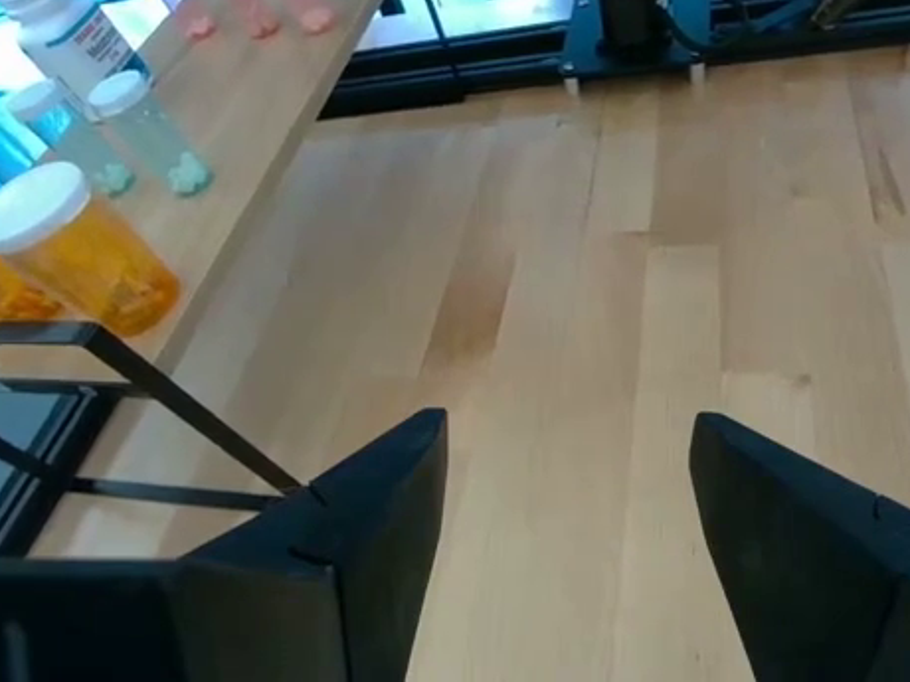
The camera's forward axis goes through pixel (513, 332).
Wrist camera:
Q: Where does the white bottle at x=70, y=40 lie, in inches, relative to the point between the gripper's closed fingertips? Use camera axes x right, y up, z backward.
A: (-11.0, 7.7, -10.8)
